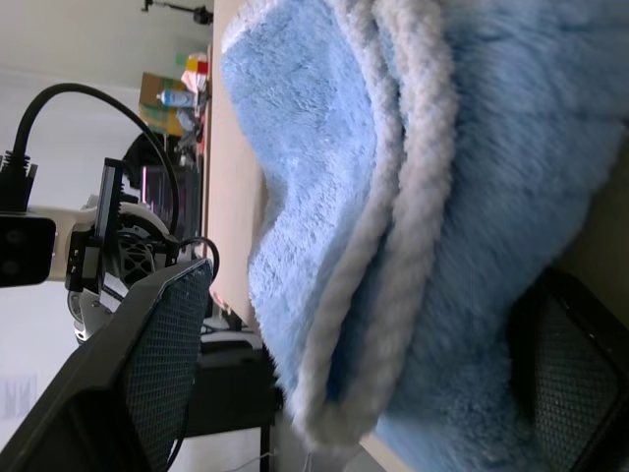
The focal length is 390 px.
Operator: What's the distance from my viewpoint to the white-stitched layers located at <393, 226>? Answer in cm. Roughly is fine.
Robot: 6 cm
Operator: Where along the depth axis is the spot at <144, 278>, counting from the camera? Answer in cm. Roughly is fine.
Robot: 8 cm
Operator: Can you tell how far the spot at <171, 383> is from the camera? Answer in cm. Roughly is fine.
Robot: 7 cm
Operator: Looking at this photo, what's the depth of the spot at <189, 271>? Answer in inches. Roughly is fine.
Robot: 3 in
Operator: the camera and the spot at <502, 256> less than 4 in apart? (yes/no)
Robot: Yes
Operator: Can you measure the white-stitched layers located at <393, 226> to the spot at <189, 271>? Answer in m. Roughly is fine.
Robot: 0.05 m
